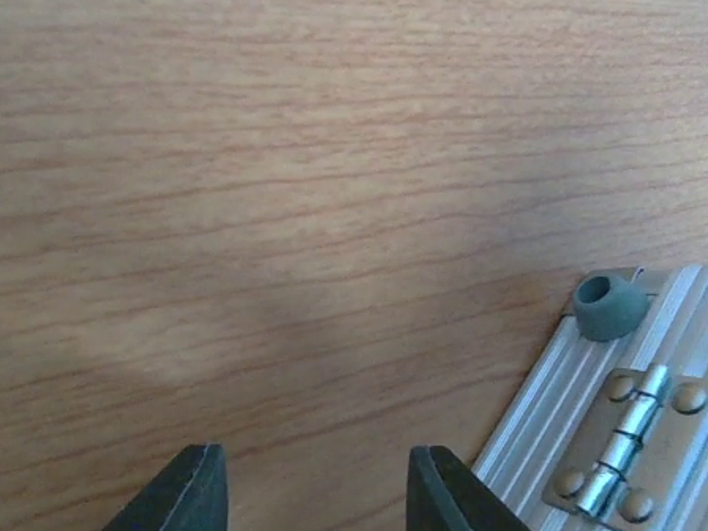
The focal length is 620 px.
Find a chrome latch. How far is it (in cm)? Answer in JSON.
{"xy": [629, 459], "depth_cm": 10.7}
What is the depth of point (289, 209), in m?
0.110
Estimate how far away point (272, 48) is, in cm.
10.8
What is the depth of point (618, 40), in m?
0.156
